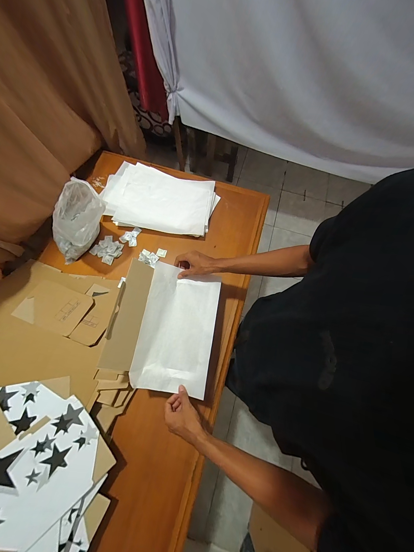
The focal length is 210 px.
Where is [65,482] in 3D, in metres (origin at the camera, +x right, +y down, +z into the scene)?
(-0.331, 0.482, 0.484)

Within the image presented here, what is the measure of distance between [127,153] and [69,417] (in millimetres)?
1031

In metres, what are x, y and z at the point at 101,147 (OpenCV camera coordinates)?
(-0.464, -0.567, 0.914)

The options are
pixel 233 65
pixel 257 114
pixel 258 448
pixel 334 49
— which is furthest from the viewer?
pixel 258 448

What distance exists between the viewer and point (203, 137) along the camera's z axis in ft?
5.083

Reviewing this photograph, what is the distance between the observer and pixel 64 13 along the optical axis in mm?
532

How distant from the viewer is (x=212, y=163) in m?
1.743

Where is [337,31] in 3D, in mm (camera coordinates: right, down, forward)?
(358, -672, 570)

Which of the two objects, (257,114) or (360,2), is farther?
(257,114)

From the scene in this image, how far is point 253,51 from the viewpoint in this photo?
71.2 cm

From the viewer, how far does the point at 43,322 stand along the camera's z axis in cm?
60.9

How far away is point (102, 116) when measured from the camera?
2.615ft

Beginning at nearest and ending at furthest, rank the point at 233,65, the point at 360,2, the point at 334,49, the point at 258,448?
the point at 360,2
the point at 334,49
the point at 233,65
the point at 258,448

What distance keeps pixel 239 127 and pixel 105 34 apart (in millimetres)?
583

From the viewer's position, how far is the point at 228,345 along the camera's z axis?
698 mm

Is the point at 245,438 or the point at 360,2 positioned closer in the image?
the point at 360,2

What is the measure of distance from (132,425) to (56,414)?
20.4 cm

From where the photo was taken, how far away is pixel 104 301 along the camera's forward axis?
680 millimetres

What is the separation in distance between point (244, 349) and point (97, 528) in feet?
1.851

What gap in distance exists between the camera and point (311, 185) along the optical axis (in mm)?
1708

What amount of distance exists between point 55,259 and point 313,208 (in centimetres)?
179.2

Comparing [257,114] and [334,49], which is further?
[257,114]

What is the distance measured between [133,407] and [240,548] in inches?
45.18
